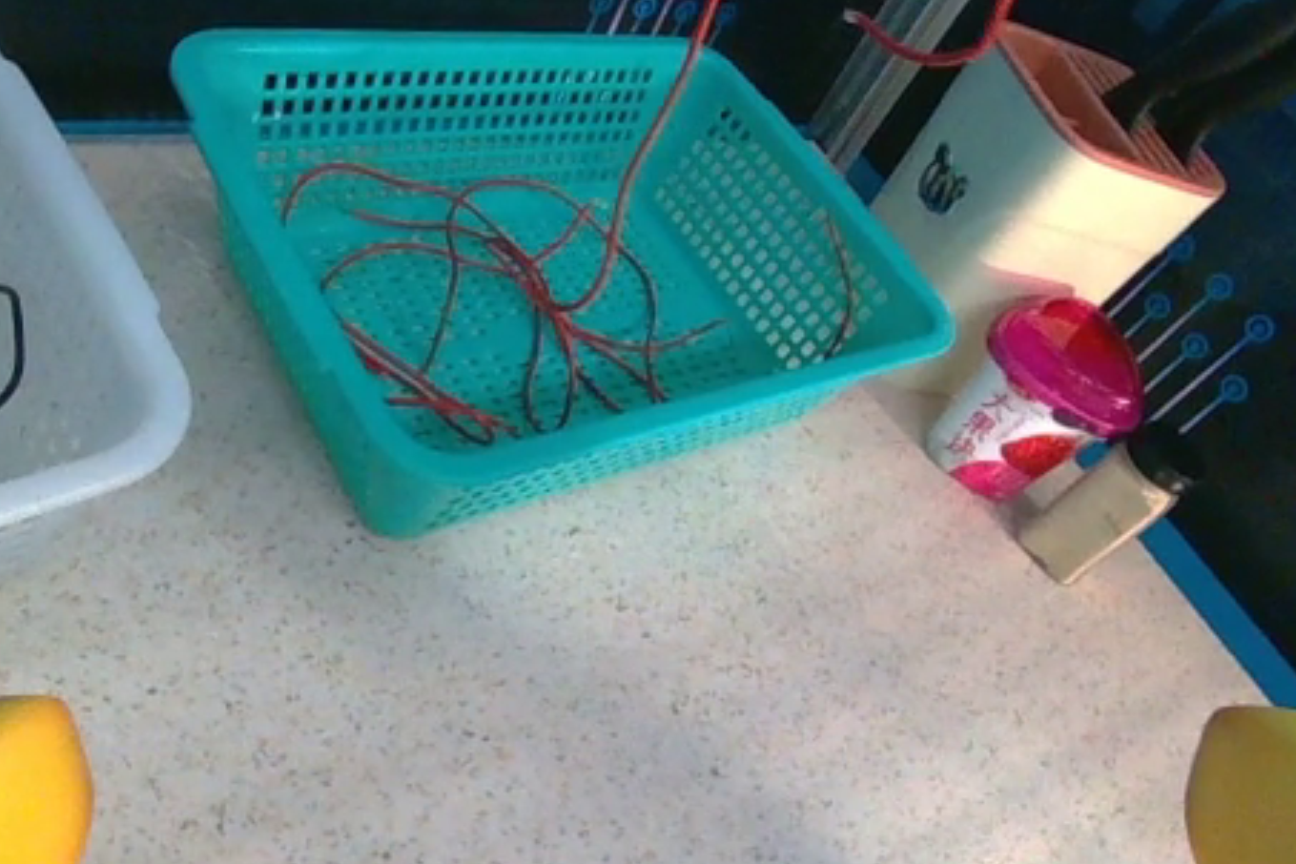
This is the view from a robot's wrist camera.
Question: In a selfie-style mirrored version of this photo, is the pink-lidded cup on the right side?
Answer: no

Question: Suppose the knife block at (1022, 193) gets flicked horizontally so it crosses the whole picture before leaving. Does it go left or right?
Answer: left

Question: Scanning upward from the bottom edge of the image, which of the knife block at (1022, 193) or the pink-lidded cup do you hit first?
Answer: the pink-lidded cup

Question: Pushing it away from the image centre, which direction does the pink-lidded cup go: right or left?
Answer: right

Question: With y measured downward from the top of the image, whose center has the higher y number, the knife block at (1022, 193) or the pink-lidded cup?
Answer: the pink-lidded cup

